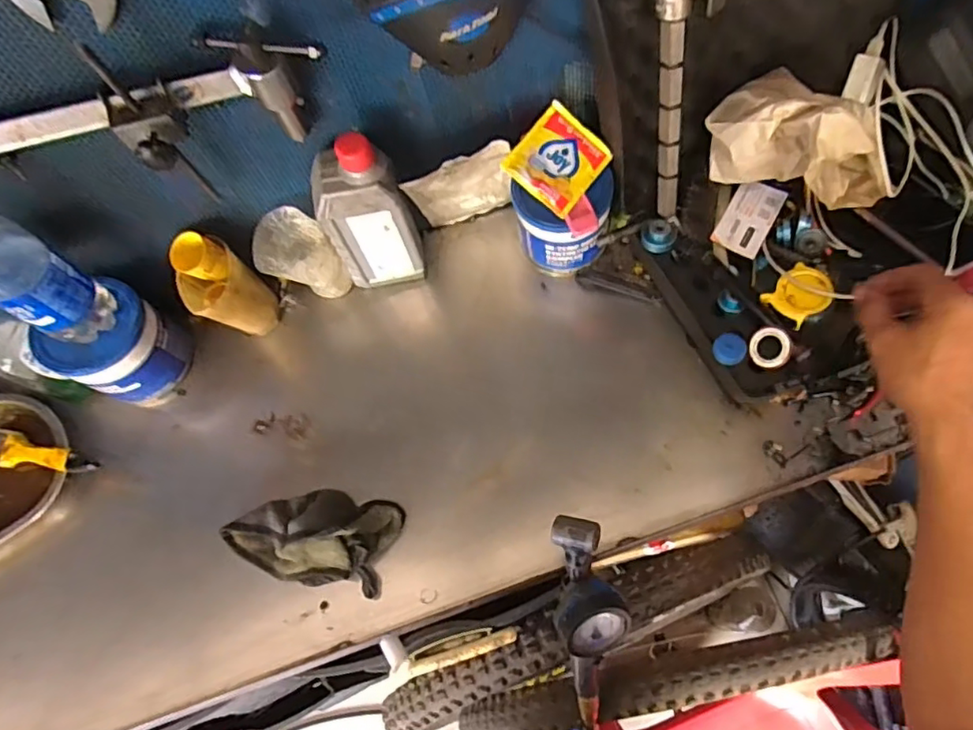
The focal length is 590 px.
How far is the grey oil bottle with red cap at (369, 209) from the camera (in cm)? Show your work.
Edge pixels: (337, 136), (410, 281)
Real size ≈ 16.8 cm
Size in pixels = √((410 − 337)² + (281 − 136)²) = 162 px
Depth = focal length × real size / size in pixels = 590 × 16.8 / 162 = 61.2 cm
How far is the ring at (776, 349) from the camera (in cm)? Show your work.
Edge pixels: (747, 347), (793, 347)
Real size ≈ 4.4 cm
Size in pixels = 793 − 747 = 46 px
Depth = focal length × real size / size in pixels = 590 × 4.4 / 46 = 56.4 cm
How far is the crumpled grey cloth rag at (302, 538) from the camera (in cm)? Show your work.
Edge pixels: (226, 524), (382, 556)
Real size ≈ 15.4 cm
Size in pixels = √((382 − 226)² + (556 − 524)²) = 159 px
Depth = focal length × real size / size in pixels = 590 × 15.4 / 159 = 57.1 cm
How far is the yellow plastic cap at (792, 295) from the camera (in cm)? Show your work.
Edge pixels: (781, 315), (825, 273)
Real size ≈ 5.9 cm
Size in pixels = √((825 − 781)² + (315 − 273)²) = 61 px
Depth = focal length × real size / size in pixels = 590 × 5.9 / 61 = 57.1 cm
